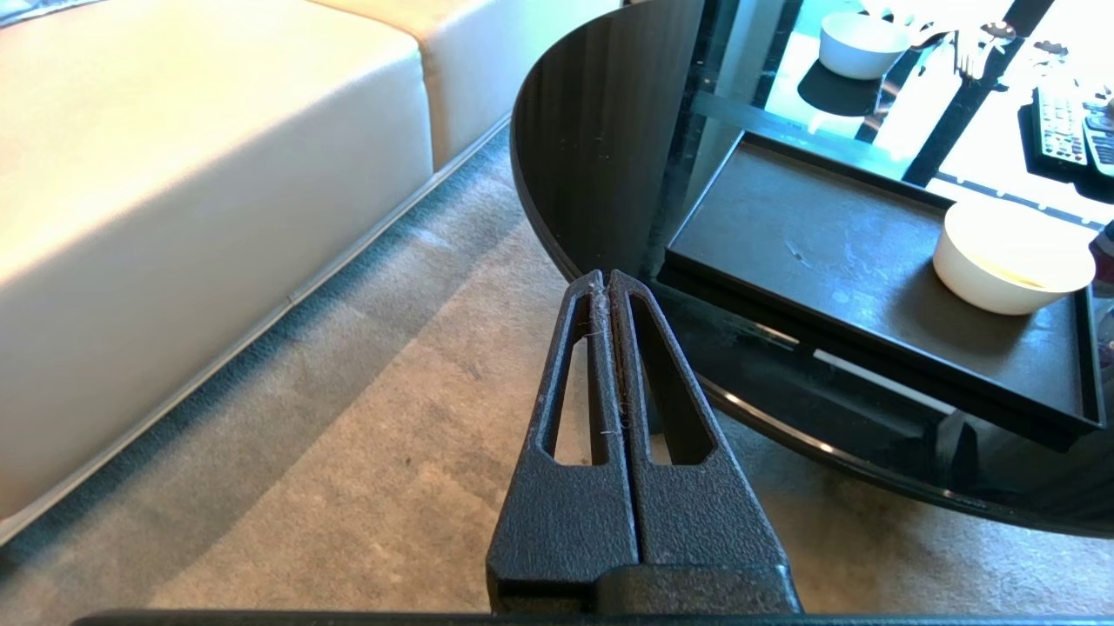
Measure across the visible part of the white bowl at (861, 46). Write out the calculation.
Real size ≈ 10.6 cm
Edge pixels: (820, 38), (900, 55)
Size in the image = √((900 - 820)² + (55 - 38)²) = 82 px
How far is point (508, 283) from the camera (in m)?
1.126
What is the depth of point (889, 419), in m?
0.436
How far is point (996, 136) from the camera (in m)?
0.721
